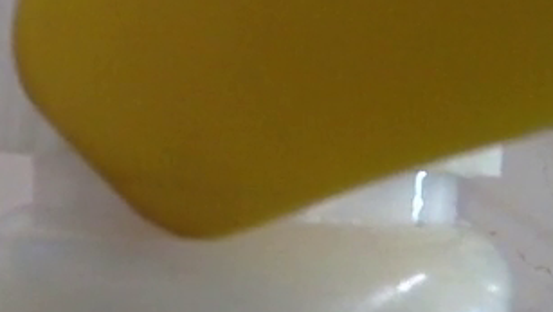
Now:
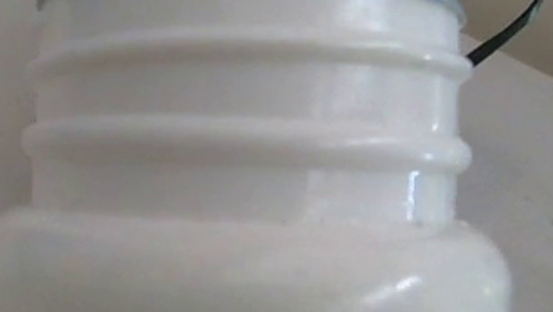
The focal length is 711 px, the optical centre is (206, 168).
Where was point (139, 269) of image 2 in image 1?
moved
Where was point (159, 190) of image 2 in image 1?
moved
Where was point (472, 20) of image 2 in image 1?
hidden
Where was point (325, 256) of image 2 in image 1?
moved
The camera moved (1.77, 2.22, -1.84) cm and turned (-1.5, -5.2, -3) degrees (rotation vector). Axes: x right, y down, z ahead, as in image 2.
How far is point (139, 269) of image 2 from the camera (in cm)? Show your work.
Match in image 1: it moved, so can't triangulate
Estimated depth ≈ 5.2 cm
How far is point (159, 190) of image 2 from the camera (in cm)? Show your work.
Match in image 1: it moved, so can't triangulate
Estimated depth ≈ 5.5 cm
